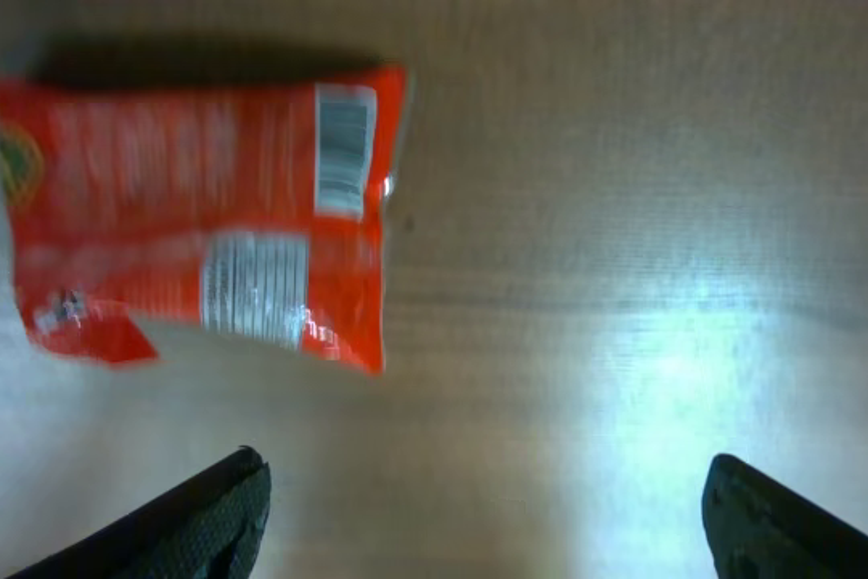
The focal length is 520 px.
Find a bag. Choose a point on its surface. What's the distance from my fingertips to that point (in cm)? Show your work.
Where the fingertips would meet: at (482, 479), depth ≈ 9.5 cm
Bag: at (196, 195), depth ≈ 19.4 cm
Forward = object depth − fingertip depth = 19.4 − 9.5 = 9.9 cm
Right of the fingertips ≈ -10.7 cm
Down from the fingertips ≈ -6.9 cm
Total distance = √(forward² + right² + down²) = √(9.9² + (-10.7)² + (-6.9)²) = 16.1 cm
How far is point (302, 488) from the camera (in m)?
0.303
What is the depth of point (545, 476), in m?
0.301
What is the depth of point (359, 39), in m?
0.189
